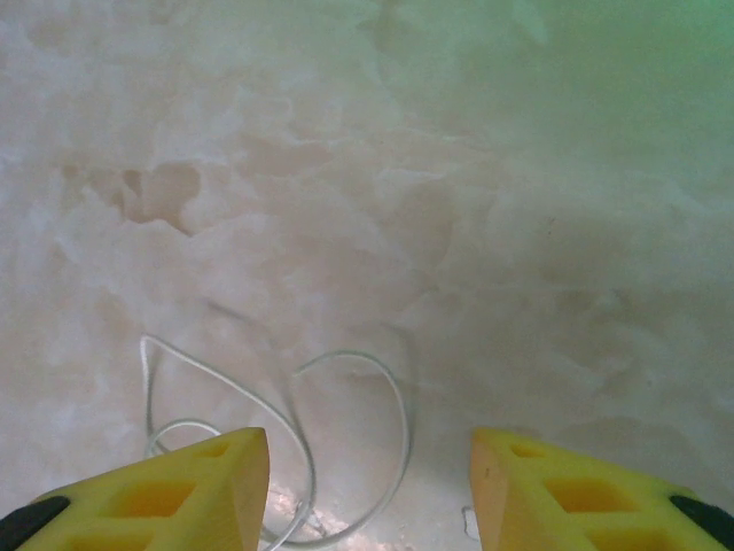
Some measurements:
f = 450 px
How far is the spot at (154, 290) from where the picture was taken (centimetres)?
I'd estimate 16.9 centimetres.

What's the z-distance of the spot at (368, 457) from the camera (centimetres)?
Approximately 13.5 centimetres.

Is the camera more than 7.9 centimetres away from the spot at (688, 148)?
Yes.

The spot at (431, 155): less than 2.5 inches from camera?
No.

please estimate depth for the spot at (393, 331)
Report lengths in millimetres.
That's 137 millimetres.

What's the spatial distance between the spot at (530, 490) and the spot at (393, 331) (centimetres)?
Roughly 7.5 centimetres.

